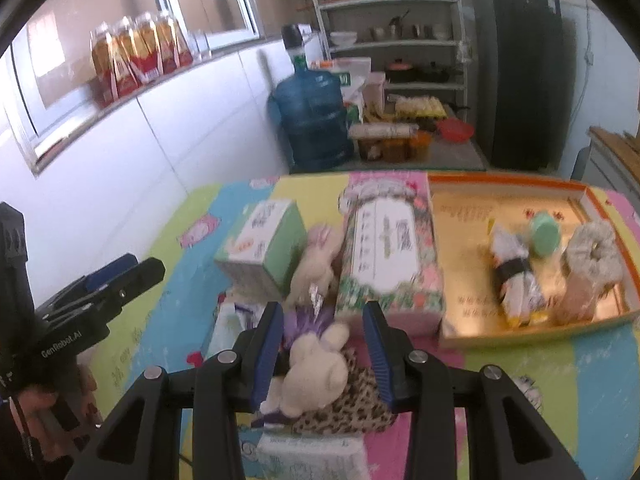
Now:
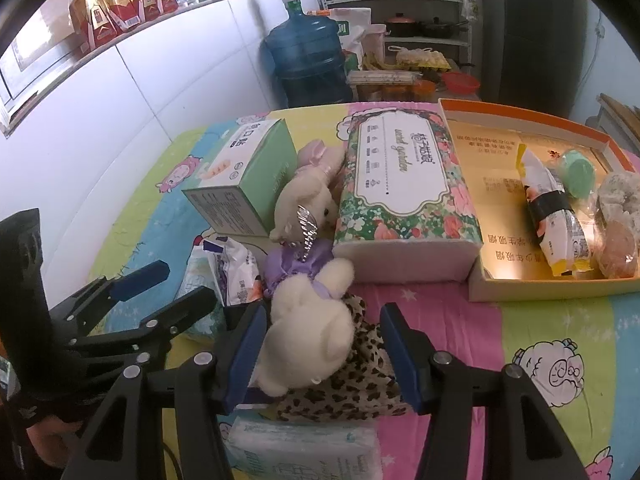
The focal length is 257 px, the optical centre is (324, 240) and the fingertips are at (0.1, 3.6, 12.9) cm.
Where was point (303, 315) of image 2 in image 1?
[312, 361]
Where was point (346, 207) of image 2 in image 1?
[343, 286]
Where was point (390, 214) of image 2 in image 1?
[375, 292]
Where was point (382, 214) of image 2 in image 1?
[369, 292]
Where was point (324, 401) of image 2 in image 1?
[327, 421]
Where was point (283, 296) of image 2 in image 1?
[298, 348]
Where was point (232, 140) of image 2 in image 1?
[252, 219]
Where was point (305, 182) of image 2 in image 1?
[314, 266]
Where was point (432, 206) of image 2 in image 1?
[406, 285]
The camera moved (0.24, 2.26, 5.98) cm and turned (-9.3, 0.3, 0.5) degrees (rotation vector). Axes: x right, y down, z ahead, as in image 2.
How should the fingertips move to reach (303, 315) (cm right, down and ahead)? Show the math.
Match in image 1: (312, 361)
Lens distortion: too large to triangulate
Depth by eye ≈ 11.8 cm
Right of the camera ≈ -1.0 cm
Down from the camera ≈ 3.6 cm
From the fingertips = (right, down, depth) - fingertips = (-1.0, 3.6, 11.8) - (0.1, 3.6, 12.9) = (-1.1, 0.0, -1.1) cm
Would the fingertips close on that exact spot? yes
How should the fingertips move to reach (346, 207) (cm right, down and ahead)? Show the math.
Match in image 1: (343, 286)
Lens distortion: small
Corrected for the turn = (343, 286) rotated by (9.3, -0.3, -0.5) degrees = (342, 244)
Parallax in y = 244 - 207 = 37 px
Pixels from centre = 244 - 240 = 4 px
Depth = (focal length * move down - pixels from centre * move ahead) / parallax = (257 * 2.26 - 4 * 5.98) / 37 = (580.82 - 23.92) / 37 = 556.9 / 37 = 15.1 cm
Right of the camera = (x - centre x) * depth / focal length = (346 - 324) * 15.1 / 257 = 1.3 cm
Down from the camera = (y - centre y) * depth / focal length = (207 - 240) * 15.1 / 257 = -1.9 cm
From the fingertips = (right, down, depth) - fingertips = (1.3, -1.9, 15.1) - (0.1, 3.6, 12.9) = (1.2, -5.5, 2.2) cm
Would the fingertips close on that exact spot? no
